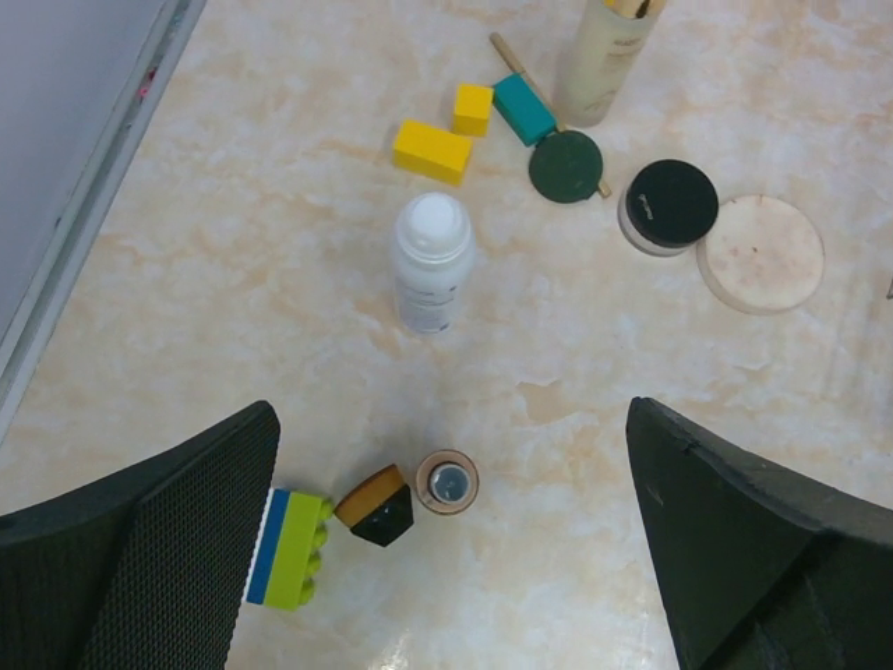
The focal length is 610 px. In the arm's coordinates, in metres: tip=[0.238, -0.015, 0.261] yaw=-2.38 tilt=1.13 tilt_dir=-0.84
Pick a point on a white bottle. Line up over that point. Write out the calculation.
White bottle: pixel (431, 250)
Going straight down, the gripper lands at: (427, 457)
Error right in the image ≈ -0.003 m
Error up in the image ≈ 0.084 m
Image right, in the arm's axes = (cos(yaw), sin(yaw)) = (cos(-2.38), sin(-2.38)) = (-0.724, -0.690)
Image up, in the arm's axes = (-sin(yaw), cos(yaw)) = (0.690, -0.724)
Move = error right × image right + error up × image up = -0.003 × (-0.724, -0.690) + 0.084 × (0.690, -0.724) = (0.060, -0.059) m
Goal = tip + move = (0.238, -0.015) + (0.060, -0.059) = (0.298, -0.074) m
Length of the move = √(0.060² + (-0.059)²) = 0.084 m
Lined up before moving (within 0.02 m)? 0.084 ≥ 0.02, so no
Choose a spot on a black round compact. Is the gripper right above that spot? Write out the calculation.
Black round compact: pixel (670, 196)
Going straight down, the gripper lands at: (427, 457)
Error right in the image ≈ 0.162 m
Error up in the image ≈ 0.177 m
Image right, in the arm's axes = (cos(yaw), sin(yaw)) = (cos(-2.38), sin(-2.38)) = (-0.724, -0.690)
Image up, in the arm's axes = (-sin(yaw), cos(yaw)) = (0.690, -0.724)
Move = error right × image right + error up × image up = 0.162 × (-0.724, -0.690) + 0.177 × (0.690, -0.724) = (0.005, -0.240) m
Goal = tip + move = (0.238, -0.015) + (0.005, -0.240) = (0.243, -0.255) m
Length of the move = √(0.005² + (-0.240)²) = 0.240 m
Lined up (within 0.02 m)? 0.240 ≥ 0.02, so no
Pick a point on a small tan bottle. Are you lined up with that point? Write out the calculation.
Small tan bottle: pixel (617, 27)
Going straight down, the gripper lands at: (427, 457)
Error right in the image ≈ 0.103 m
Error up in the image ≈ 0.242 m
Image right, in the arm's axes = (cos(yaw), sin(yaw)) = (cos(-2.38), sin(-2.38)) = (-0.724, -0.690)
Image up, in the arm's axes = (-sin(yaw), cos(yaw)) = (0.690, -0.724)
Move = error right × image right + error up × image up = 0.103 × (-0.724, -0.690) + 0.242 × (0.690, -0.724) = (0.092, -0.246) m
Goal = tip + move = (0.238, -0.015) + (0.092, -0.246) = (0.330, -0.261) m
Length of the move = √(0.092² + (-0.246)²) = 0.263 m
Lined up (within 0.02 m)? 0.263 ≥ 0.02, so no
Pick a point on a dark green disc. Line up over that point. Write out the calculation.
Dark green disc: pixel (567, 157)
Going straight down, the gripper lands at: (427, 457)
Error right in the image ≈ 0.097 m
Error up in the image ≈ 0.214 m
Image right, in the arm's axes = (cos(yaw), sin(yaw)) = (cos(-2.38), sin(-2.38)) = (-0.724, -0.690)
Image up, in the arm's axes = (-sin(yaw), cos(yaw)) = (0.690, -0.724)
Move = error right × image right + error up × image up = 0.097 × (-0.724, -0.690) + 0.214 × (0.690, -0.724) = (0.077, -0.222) m
Goal = tip + move = (0.238, -0.015) + (0.077, -0.222) = (0.315, -0.237) m
Length of the move = √(0.077² + (-0.222)²) = 0.235 m
Lined up before moving (within 0.02 m)? 0.235 ≥ 0.02, so no
